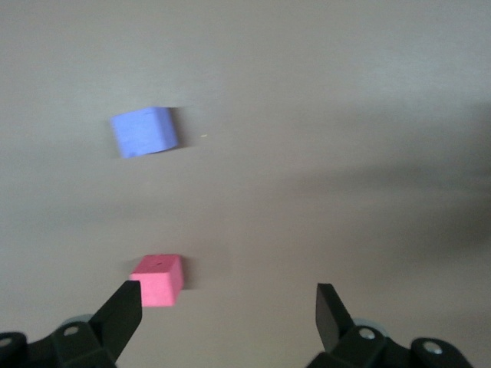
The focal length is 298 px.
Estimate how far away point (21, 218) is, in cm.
50.4
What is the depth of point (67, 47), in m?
0.429
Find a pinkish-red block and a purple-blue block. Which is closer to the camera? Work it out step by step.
Pinkish-red block: pixel (159, 280), depth ≈ 45.4 cm
Purple-blue block: pixel (143, 132), depth ≈ 39.7 cm
Compare the depths: 39.7 < 45.4
Closer to the camera: purple-blue block
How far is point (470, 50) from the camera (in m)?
0.404
